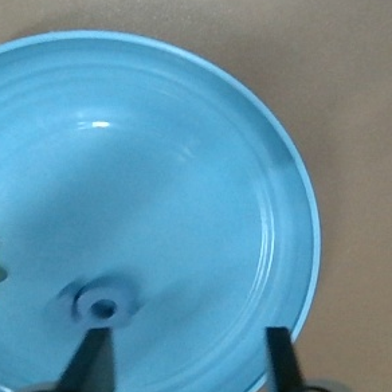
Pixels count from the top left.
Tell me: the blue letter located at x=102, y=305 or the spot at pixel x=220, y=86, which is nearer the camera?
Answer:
spot at pixel x=220, y=86
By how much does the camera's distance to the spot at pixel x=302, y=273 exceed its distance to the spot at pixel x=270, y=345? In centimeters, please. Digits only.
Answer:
9.7
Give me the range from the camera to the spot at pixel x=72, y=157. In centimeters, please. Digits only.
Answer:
23.4
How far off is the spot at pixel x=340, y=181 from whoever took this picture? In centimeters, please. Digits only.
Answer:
25.4
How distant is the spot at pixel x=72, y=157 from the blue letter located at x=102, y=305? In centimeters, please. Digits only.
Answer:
7.4
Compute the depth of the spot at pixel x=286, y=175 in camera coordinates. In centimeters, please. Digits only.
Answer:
23.2
